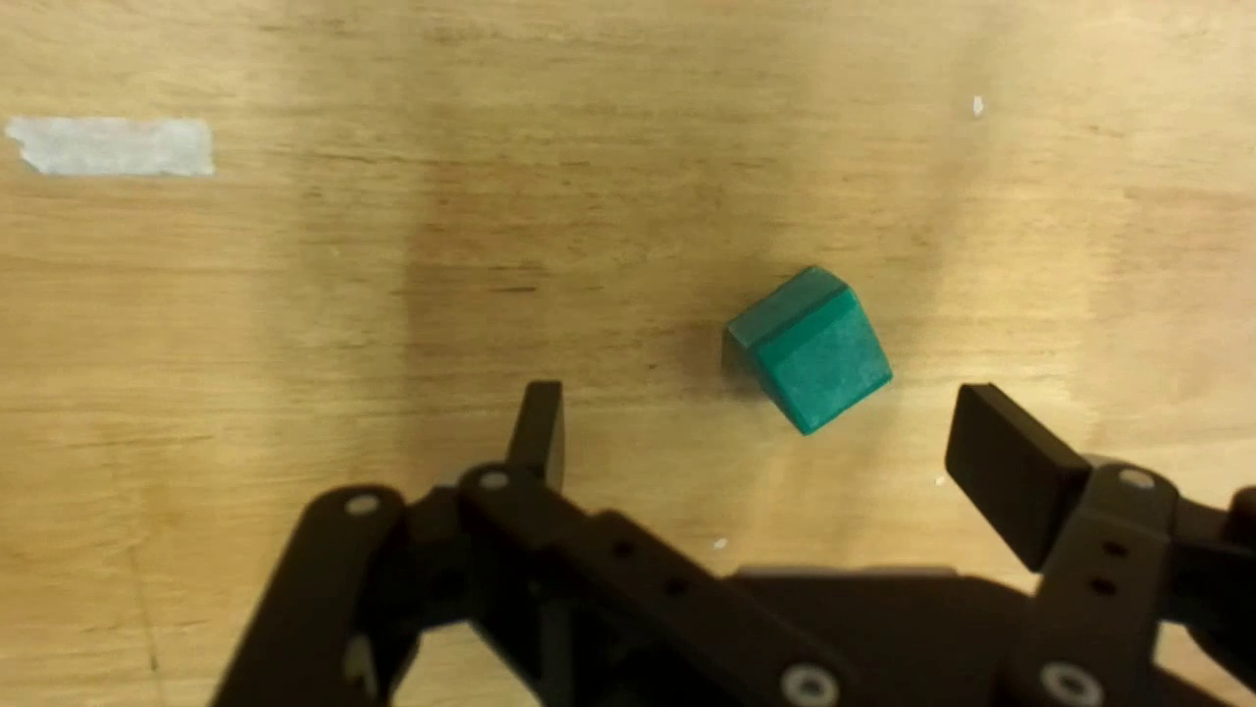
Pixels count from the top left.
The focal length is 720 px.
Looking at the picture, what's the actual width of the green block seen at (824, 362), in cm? 3.5
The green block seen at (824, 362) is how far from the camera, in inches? 7.9
